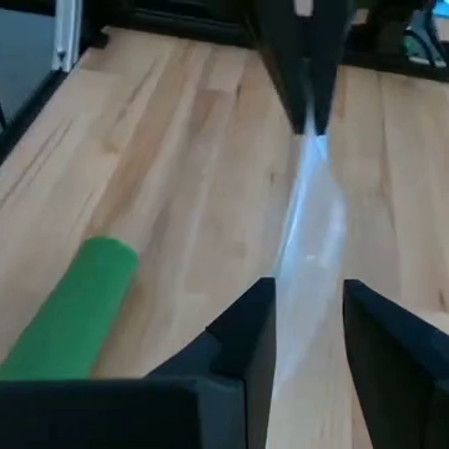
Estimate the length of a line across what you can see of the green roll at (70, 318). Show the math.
Real size ~ 4.4 cm
Edges: (44, 301), (104, 340)
Size in the image = sqrt((104 - 44)**2 + (340 - 301)**2) = 72 px
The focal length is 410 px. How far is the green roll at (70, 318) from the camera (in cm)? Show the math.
Distance = focal length * real size / size in the image = 410 * 4.4 / 72 = 25.1 cm
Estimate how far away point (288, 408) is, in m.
0.264
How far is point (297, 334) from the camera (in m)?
0.294
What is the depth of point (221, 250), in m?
0.330
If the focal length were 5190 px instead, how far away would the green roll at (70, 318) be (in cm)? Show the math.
Distance = focal length * real size / size in the image = 5190 * 4.4 / 72 = 317.2 cm
